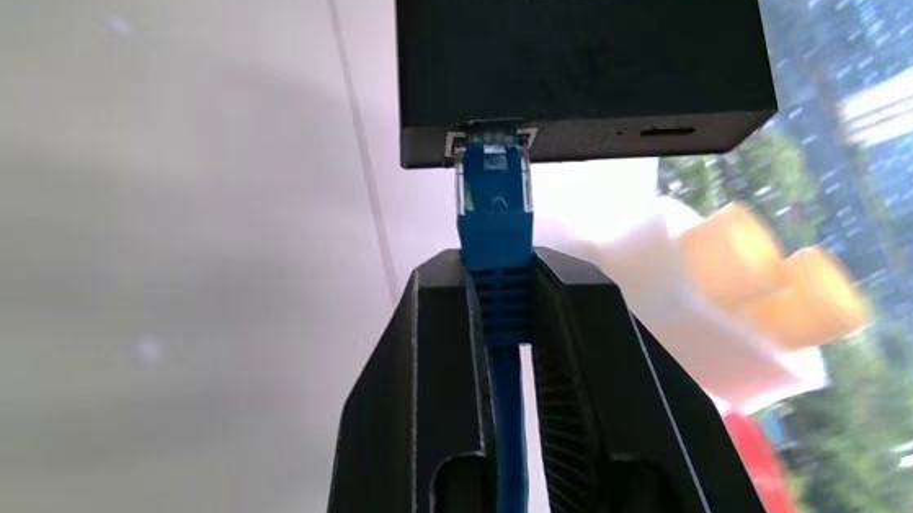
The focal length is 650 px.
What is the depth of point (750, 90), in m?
0.09
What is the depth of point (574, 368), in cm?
6.9
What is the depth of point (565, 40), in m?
0.10
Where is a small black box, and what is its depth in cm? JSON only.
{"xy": [577, 2], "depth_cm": 9.6}
